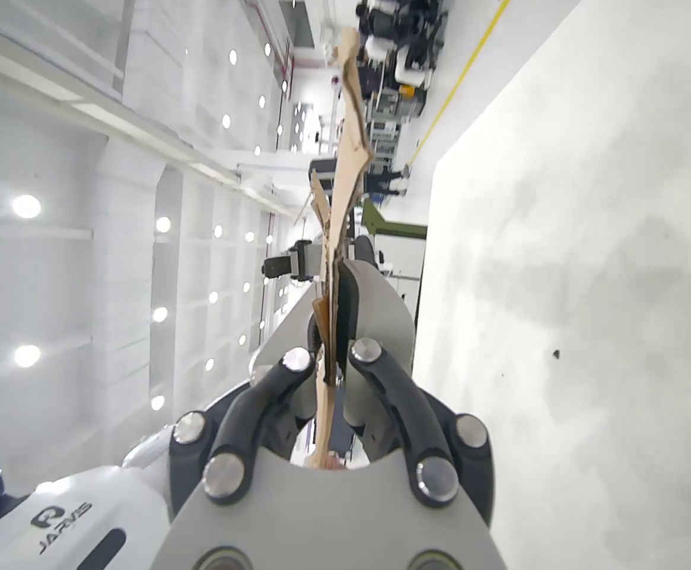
**Question:** how far between the spot at pixel 341,308 and the spot at pixel 83,0
I need it in metres. A rough figure will do.
**Answer:** 5.1 m

**Question:** how far between the spot at pixel 545,180 and the spot at pixel 220,158
I need it in metres. A rough figure will do.
**Answer:** 5.1 m

**Question:** how far between the spot at pixel 127,322 and the spot at pixel 236,14
I need it in metres. A rough figure will do.
**Answer:** 5.4 m

**Question:** Work out how far the spot at pixel 341,308 is from the camera's viewpoint. I need it in metres. A rough figure will do.
**Answer:** 0.1 m

**Question:** Depth to the spot at pixel 127,322, please. I need it in metres. A rough figure will do.
**Answer:** 3.7 m

